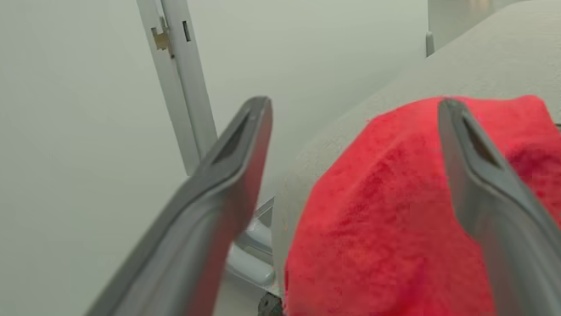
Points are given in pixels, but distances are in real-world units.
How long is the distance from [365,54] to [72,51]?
2.265ft

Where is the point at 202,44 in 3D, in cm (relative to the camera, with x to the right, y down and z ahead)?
(-12.8, -18.8, 69.7)

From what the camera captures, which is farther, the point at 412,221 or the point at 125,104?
the point at 125,104

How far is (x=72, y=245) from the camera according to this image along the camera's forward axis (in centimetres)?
63.7

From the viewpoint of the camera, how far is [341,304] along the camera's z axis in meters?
0.148

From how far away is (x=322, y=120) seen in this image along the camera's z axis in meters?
0.972

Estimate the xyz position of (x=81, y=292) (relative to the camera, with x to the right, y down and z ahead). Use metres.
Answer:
(-0.277, 0.186, 0.665)

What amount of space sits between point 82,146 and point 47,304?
0.216 m

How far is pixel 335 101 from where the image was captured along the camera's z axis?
0.996 metres

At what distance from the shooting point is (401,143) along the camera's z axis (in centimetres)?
14.5

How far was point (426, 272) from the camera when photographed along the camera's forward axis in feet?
0.465

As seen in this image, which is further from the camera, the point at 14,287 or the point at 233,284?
the point at 233,284

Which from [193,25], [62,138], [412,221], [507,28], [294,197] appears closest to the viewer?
[412,221]

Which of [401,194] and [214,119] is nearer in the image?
[401,194]

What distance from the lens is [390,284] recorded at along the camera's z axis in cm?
14.3

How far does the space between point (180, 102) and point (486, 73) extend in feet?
1.610

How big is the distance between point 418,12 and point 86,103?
3.235ft

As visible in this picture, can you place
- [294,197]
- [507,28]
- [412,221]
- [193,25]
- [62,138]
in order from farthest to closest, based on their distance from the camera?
[507,28] > [193,25] > [62,138] > [294,197] > [412,221]

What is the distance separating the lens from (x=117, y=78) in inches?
24.26

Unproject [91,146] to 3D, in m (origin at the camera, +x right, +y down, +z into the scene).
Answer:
(-0.257, -0.018, 0.618)

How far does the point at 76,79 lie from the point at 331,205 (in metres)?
0.526

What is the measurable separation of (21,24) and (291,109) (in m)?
0.502

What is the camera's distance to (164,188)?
72.0cm
